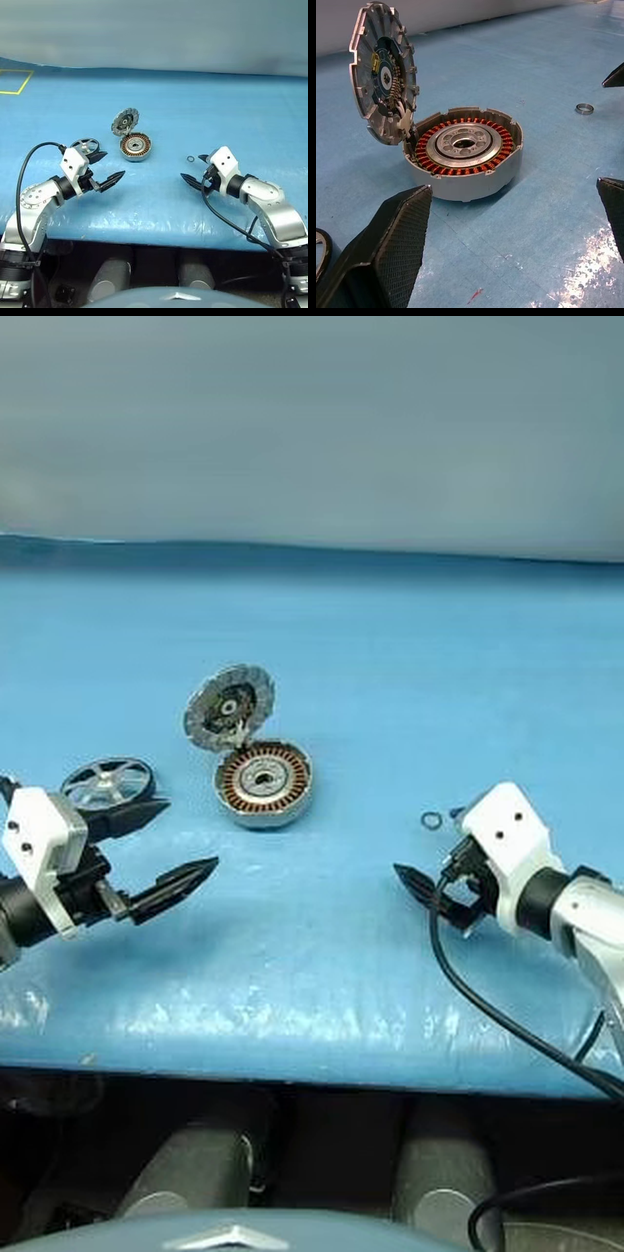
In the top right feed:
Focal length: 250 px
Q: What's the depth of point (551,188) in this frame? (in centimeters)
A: 21.6cm.
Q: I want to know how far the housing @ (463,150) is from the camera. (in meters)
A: 0.207m.
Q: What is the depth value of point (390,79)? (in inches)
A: 7.4in.
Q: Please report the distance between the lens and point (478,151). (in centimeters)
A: 20.4cm.
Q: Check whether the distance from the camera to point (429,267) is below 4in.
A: No.
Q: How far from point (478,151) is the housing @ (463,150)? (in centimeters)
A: 1.3cm.
